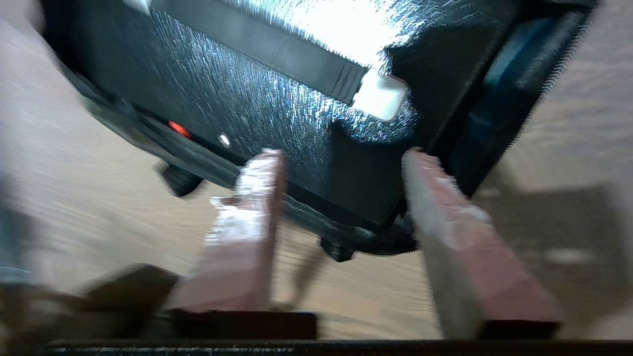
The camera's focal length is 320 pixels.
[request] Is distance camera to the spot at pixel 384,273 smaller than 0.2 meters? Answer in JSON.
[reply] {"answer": false}
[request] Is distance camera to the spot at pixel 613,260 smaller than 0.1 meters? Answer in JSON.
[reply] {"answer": false}
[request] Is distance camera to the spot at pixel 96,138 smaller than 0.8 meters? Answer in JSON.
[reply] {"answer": true}
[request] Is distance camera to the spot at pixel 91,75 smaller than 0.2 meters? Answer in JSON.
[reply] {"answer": false}
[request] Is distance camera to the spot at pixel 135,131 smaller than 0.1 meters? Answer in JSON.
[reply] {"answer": false}
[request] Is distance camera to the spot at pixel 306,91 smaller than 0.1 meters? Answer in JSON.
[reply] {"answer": false}
